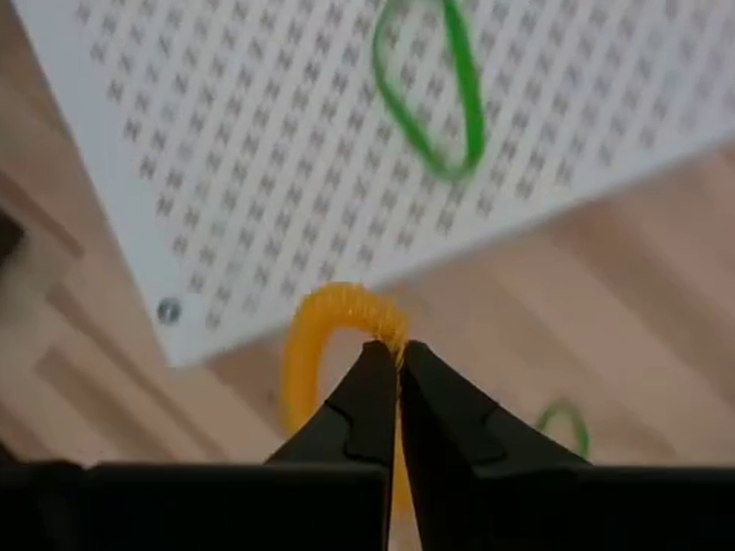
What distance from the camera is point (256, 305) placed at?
0.189 metres

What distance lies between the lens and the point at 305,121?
0.186 m

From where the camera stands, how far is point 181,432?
1.095 feet

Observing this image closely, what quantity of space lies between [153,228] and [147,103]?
0.154 feet

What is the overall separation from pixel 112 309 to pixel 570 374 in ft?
1.010

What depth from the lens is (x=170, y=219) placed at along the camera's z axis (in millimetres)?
187

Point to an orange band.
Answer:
(345,328)

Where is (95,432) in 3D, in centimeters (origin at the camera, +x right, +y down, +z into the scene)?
(-18.7, 10.8, 33.4)

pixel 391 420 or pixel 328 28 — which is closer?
pixel 391 420

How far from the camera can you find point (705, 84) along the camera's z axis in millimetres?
187

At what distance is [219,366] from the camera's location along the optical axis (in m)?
0.332

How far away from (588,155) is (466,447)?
15.6 cm

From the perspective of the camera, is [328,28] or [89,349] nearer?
[328,28]

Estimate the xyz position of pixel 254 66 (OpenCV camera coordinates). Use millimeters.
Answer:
(-42, -78, 184)

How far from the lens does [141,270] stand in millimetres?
188

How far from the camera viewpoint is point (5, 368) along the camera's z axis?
333 millimetres

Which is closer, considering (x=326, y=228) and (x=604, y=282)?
(x=326, y=228)

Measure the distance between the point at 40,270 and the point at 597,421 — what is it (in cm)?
38.6
